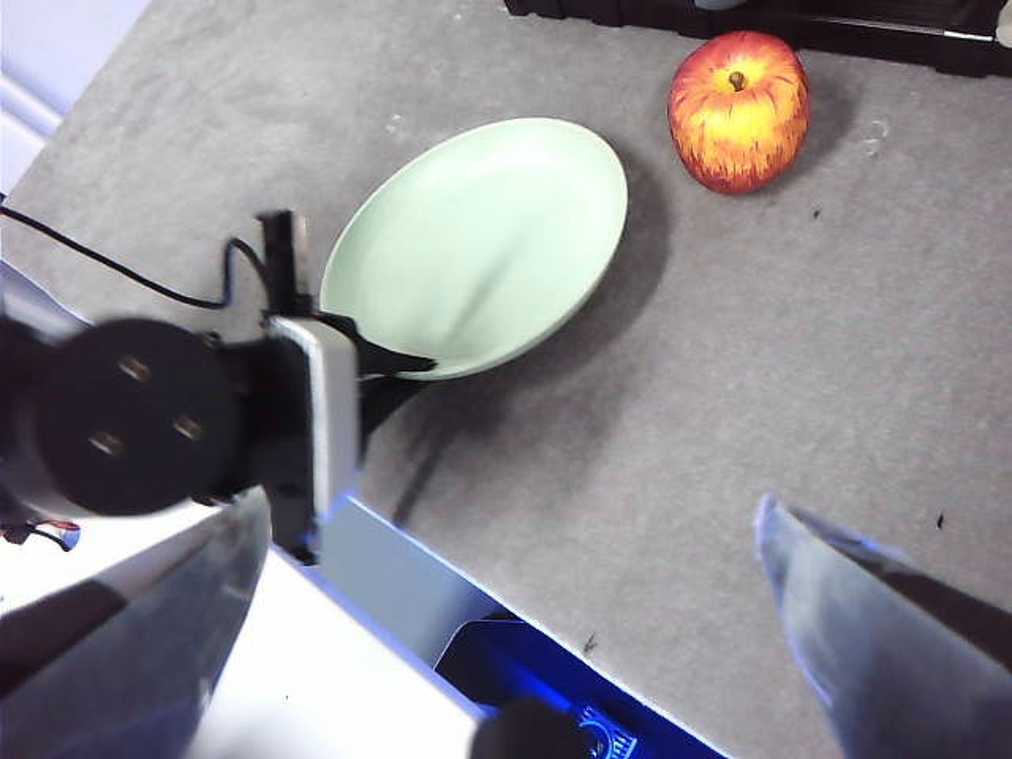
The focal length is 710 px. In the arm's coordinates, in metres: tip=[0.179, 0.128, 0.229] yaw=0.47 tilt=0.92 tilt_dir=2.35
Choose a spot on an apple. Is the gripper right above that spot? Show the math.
Apple: pixel (739, 90)
Going straight down, the gripper lands at: (696, 655)
Offset right in the picture ≈ 0.059 m
Offset up in the picture ≈ 0.245 m
Picture right, in the arm's axes = (cos(yaw), sin(yaw)) = (cos(0.47), sin(0.47)) = (0.892, 0.453)
Picture up, in the arm's axes = (-sin(yaw), cos(yaw)) = (-0.453, 0.892)
Move = offset right × picture right + offset up × picture up = 0.059 × (0.892, 0.453) + 0.245 × (-0.453, 0.892) = (-0.058, 0.245) m
New position = tip + move = (0.179, 0.128) + (-0.058, 0.245) = (0.121, 0.373) m
Length of the move = √((-0.058)² + 0.245²) = 0.252 m
Lined up (within 0.02 m)? 0.252 ≥ 0.02, so no
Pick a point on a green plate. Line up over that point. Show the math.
Green plate: pixel (486, 241)
Going straight down, the gripper lands at: (696, 655)
Offset right in the picture ≈ -0.100 m
Offset up in the picture ≈ 0.246 m
Picture right, in the arm's axes = (cos(yaw), sin(yaw)) = (cos(0.47), sin(0.47)) = (0.892, 0.453)
Picture up, in the arm's axes = (-sin(yaw), cos(yaw)) = (-0.453, 0.892)
Move = offset right × picture right + offset up × picture up = -0.100 × (0.892, 0.453) + 0.246 × (-0.453, 0.892) = (-0.201, 0.174) m
New position = tip + move = (0.179, 0.128) + (-0.201, 0.174) = (-0.022, 0.302) m
Length of the move = √((-0.201)² + 0.174²) = 0.266 m
Lined up before the move (within 0.02 m)? 0.266 ≥ 0.02, so no
